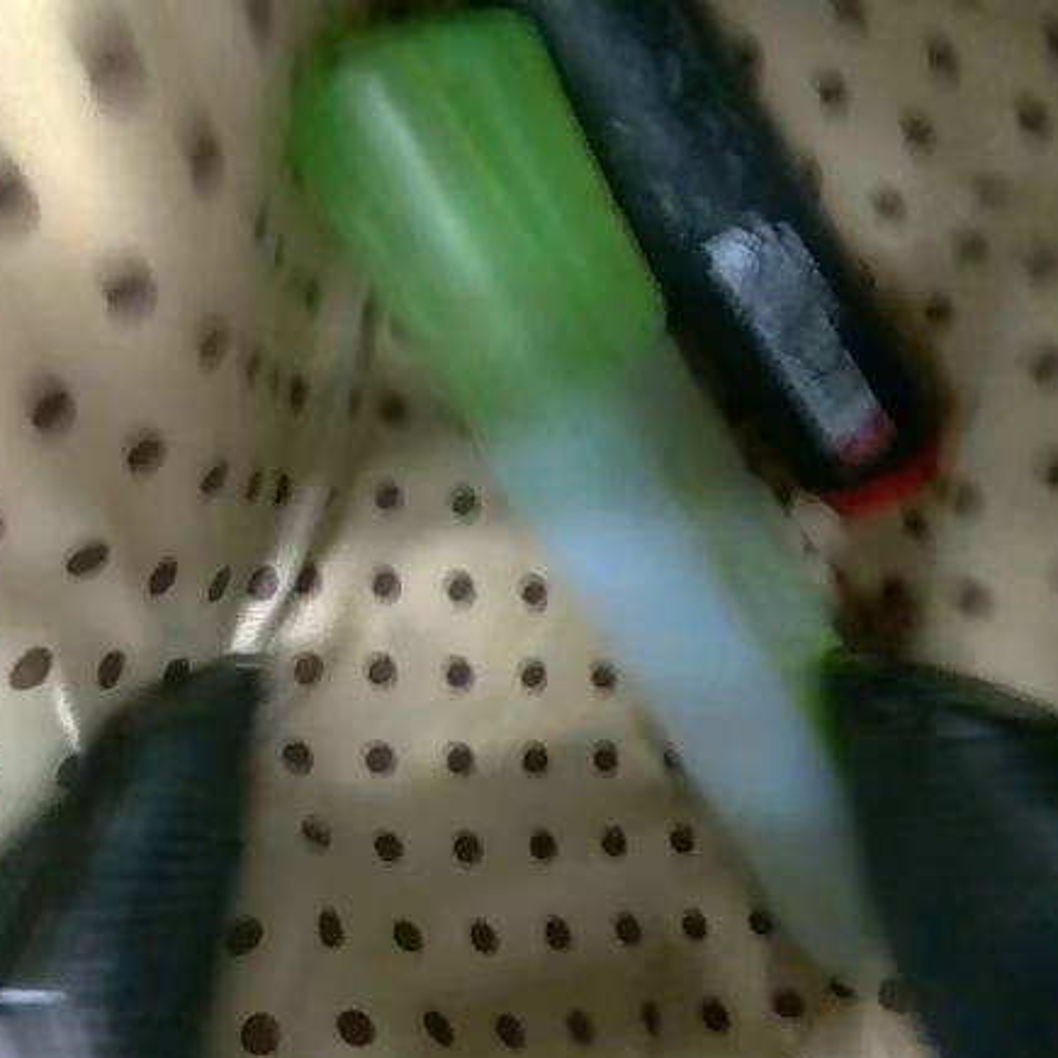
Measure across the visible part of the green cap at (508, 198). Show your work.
Physical span ~ 2.5 cm
Endpoints: (364, 266), (593, 159)
Span in pixels = sqrt((593 - 364)**2 + (266 - 159)**2) = 253 px
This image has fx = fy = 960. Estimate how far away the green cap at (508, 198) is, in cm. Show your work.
Depth = focal length * physical span / span in pixels = 960 * 2.5 / 253 = 9.5 cm
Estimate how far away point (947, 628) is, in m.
0.11
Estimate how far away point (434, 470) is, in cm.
11.2
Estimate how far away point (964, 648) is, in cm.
10.8
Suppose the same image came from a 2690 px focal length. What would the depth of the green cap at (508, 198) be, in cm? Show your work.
Depth = focal length * physical span / span in pixels = 2690 * 2.5 / 253 = 26.6 cm
